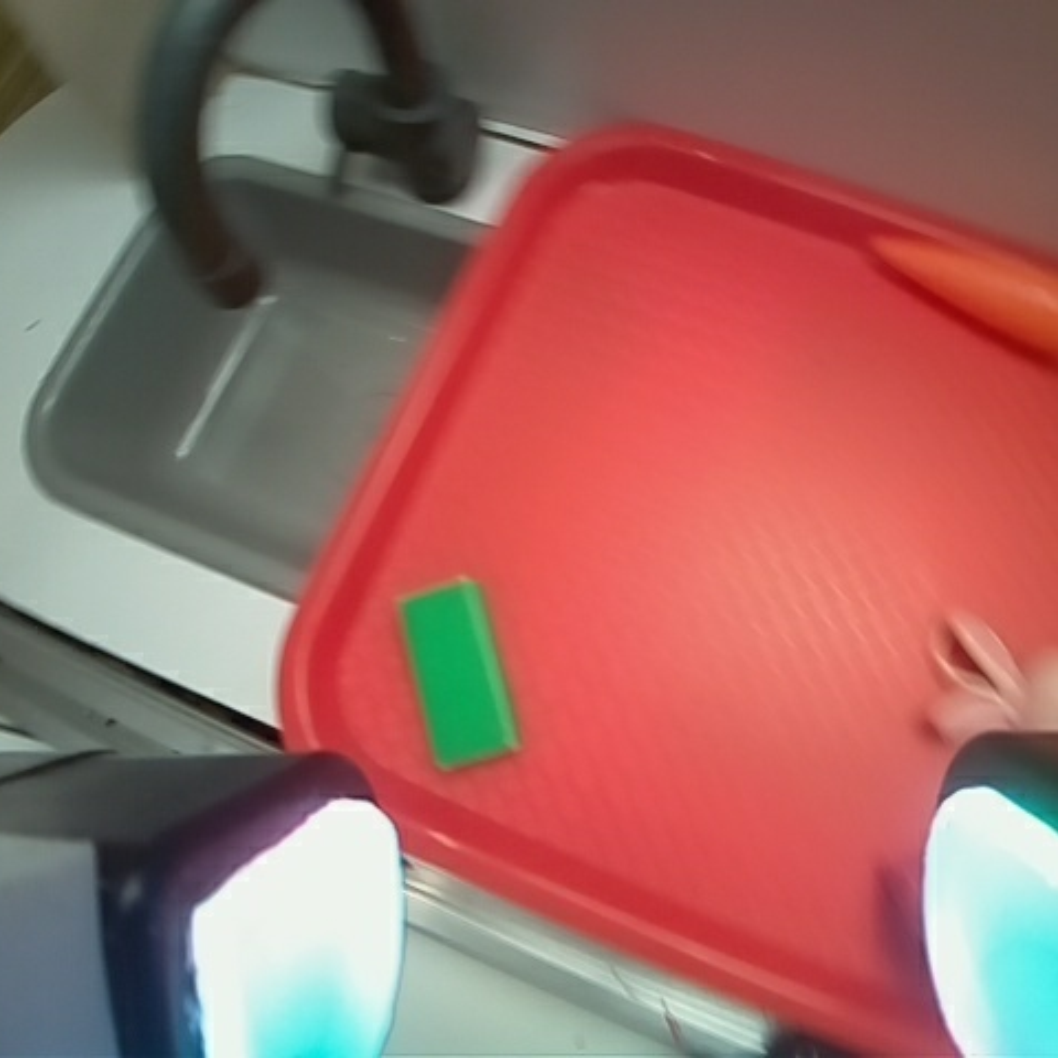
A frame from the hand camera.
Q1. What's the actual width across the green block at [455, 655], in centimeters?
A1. About 3.0 cm.

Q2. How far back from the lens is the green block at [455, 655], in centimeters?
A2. About 25.8 cm.

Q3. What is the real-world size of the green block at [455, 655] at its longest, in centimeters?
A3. About 6.3 cm.

